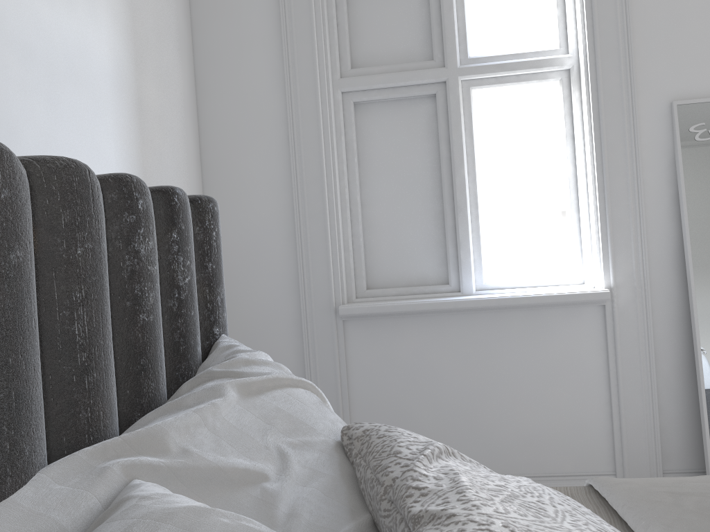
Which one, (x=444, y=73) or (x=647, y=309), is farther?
(x=444, y=73)

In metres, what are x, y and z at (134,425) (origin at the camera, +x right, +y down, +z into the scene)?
(-0.31, 0.23, 0.88)

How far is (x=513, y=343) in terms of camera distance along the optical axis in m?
2.55

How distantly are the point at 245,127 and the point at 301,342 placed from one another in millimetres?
963

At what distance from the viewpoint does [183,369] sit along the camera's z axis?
1104 mm

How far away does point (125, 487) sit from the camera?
0.73 meters

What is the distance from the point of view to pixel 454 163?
2.63 metres

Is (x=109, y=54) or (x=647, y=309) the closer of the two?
(x=109, y=54)

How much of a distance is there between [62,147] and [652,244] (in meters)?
2.16

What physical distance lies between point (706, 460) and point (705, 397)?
242mm

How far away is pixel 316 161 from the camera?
261cm

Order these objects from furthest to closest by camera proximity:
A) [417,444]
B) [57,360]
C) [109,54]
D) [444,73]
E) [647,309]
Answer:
[444,73] → [647,309] → [109,54] → [417,444] → [57,360]

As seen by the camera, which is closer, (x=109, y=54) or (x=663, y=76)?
(x=109, y=54)

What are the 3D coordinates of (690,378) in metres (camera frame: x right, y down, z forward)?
(1.35, 0.46, 2.47)

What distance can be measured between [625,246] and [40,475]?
2.32 m

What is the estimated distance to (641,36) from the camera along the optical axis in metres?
2.48

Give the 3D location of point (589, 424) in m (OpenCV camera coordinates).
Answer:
(0.96, 0.66, 2.52)

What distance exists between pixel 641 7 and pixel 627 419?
65.3 inches

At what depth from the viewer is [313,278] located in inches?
103

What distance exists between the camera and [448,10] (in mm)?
2629

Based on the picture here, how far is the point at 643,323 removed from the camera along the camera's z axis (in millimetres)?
2468

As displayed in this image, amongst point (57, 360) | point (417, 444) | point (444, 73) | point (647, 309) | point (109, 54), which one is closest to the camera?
point (57, 360)

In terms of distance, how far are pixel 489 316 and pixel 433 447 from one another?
5.67ft
